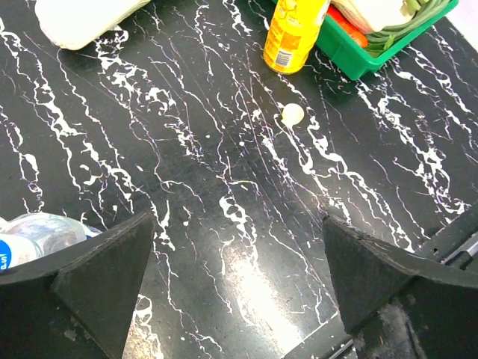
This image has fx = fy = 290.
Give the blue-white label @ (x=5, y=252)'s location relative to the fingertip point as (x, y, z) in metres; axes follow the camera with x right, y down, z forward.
(-0.126, 0.019, 0.008)

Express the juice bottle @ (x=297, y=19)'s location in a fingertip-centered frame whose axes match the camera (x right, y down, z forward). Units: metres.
(0.075, -0.227, 0.218)

